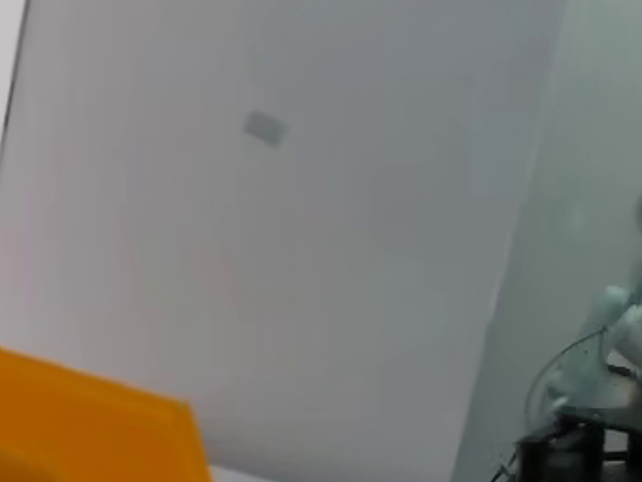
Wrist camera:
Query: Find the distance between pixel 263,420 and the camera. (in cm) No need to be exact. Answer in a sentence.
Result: From the lens, pixel 263,420 is about 90 cm away.
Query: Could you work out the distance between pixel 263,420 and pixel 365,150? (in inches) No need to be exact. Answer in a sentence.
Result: Measured in 3D, the distance from pixel 263,420 to pixel 365,150 is 9 in.
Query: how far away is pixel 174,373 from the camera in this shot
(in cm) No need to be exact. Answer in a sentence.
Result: Pixel 174,373 lies at roughly 90 cm from the camera.
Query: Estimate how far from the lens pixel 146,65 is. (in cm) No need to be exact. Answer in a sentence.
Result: Measured from the camera, pixel 146,65 is 87 cm away.
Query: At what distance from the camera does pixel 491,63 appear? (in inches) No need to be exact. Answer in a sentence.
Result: The depth of pixel 491,63 is 33 in.
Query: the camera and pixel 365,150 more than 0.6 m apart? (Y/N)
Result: Y
